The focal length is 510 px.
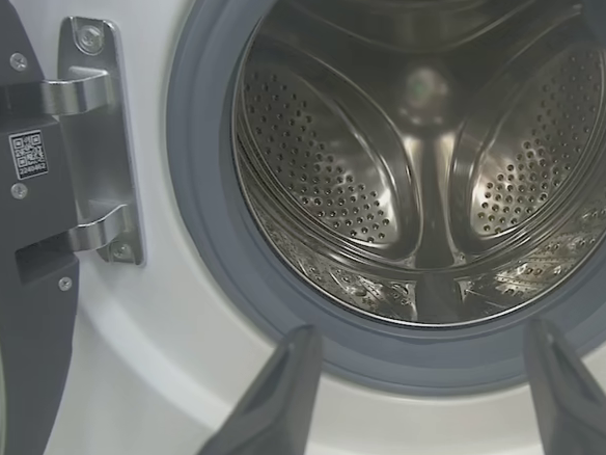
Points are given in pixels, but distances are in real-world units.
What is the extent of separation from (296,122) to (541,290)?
1.072 ft

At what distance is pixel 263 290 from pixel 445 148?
13.56 inches

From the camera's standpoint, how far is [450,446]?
388mm

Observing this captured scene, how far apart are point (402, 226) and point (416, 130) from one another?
124mm

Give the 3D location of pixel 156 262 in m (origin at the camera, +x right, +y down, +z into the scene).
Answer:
(-0.084, 0.021, 0.334)

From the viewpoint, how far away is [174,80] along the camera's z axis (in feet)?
0.912

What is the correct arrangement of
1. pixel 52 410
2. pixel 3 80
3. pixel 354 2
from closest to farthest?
pixel 3 80, pixel 52 410, pixel 354 2

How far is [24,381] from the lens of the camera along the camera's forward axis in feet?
0.905

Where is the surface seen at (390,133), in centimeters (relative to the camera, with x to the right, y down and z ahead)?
(10.2, -11.1, 60.5)

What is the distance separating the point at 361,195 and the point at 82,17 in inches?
16.06

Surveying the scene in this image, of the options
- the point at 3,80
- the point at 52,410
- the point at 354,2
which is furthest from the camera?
the point at 354,2

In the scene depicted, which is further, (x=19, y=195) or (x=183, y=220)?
(x=183, y=220)

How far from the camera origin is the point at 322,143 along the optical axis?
1.951ft

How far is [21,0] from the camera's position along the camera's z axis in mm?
261

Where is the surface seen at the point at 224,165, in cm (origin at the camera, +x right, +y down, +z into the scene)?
(-4.1, -3.4, 30.2)

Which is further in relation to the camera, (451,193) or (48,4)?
(451,193)

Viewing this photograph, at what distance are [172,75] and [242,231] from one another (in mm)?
95

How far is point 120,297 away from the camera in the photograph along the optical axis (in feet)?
1.143

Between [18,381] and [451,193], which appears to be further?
[451,193]

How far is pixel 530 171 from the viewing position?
1.760 feet

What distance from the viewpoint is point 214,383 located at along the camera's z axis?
0.375 meters

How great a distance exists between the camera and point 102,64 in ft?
0.912

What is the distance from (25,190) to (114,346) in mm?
135
